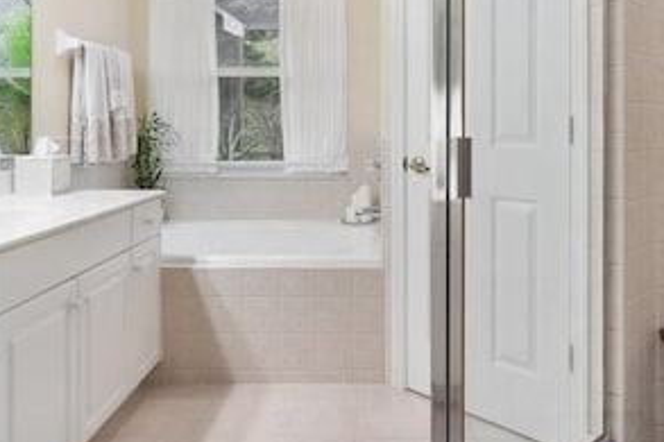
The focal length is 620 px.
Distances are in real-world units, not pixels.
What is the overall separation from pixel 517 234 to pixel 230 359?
1.53 m

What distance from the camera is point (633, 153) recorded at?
5.16ft

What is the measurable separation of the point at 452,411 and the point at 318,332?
1.33 m

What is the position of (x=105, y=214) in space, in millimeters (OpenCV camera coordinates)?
(-729, -36, 2082)

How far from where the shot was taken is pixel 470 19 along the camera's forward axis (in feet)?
4.55

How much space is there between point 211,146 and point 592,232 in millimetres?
2751

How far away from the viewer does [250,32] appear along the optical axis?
385 centimetres

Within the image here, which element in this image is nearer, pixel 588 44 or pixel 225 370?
pixel 588 44

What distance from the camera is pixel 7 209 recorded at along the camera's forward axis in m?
2.17

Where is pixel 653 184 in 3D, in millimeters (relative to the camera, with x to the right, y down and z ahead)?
(842, -98, 1554)

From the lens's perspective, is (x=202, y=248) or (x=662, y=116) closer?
(x=662, y=116)

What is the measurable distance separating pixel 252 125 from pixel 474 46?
2655 millimetres

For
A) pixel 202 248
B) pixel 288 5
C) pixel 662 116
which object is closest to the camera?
pixel 662 116

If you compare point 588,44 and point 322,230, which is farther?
point 322,230

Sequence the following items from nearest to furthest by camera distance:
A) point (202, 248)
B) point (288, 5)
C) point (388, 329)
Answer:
1. point (388, 329)
2. point (202, 248)
3. point (288, 5)

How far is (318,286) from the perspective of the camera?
2.68 meters

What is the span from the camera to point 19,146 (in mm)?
2487

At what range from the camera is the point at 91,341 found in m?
2.04

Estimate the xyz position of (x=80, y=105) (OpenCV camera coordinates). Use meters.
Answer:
(-1.18, -0.56, 2.97)

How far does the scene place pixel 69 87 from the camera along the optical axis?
295cm

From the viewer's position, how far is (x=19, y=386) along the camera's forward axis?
163 cm

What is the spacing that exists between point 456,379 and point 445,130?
558 mm

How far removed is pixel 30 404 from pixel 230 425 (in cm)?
85
